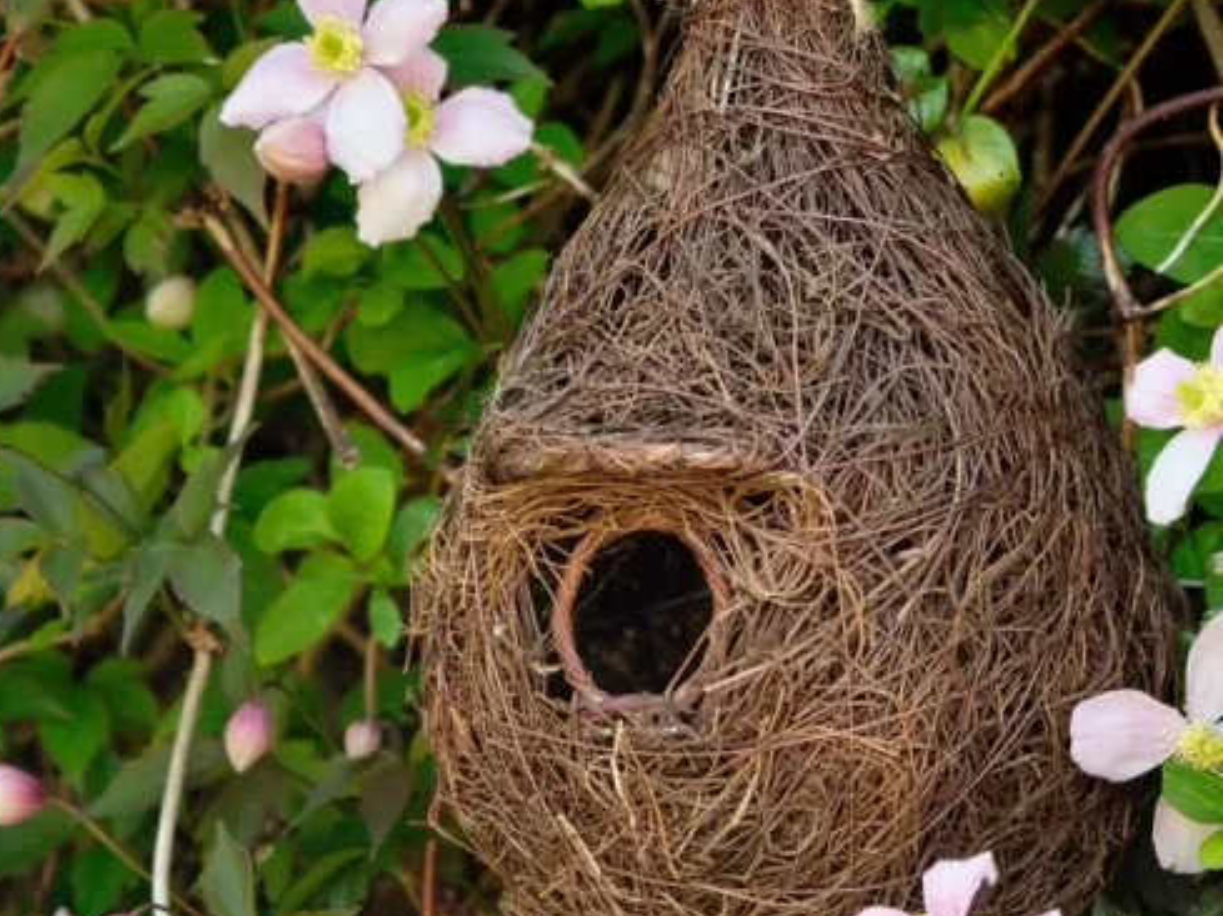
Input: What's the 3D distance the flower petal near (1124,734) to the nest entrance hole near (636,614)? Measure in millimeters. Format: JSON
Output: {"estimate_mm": 116}
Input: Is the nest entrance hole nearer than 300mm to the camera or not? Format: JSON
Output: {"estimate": false}
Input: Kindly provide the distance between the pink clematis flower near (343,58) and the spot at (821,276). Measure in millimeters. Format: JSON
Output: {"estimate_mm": 112}
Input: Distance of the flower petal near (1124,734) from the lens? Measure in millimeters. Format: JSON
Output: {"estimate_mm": 708}
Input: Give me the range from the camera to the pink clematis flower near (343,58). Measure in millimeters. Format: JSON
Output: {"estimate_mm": 766}
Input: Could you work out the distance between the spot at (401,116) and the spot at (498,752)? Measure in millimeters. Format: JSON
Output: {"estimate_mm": 129}
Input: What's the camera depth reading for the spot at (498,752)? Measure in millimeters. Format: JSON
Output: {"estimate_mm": 729}
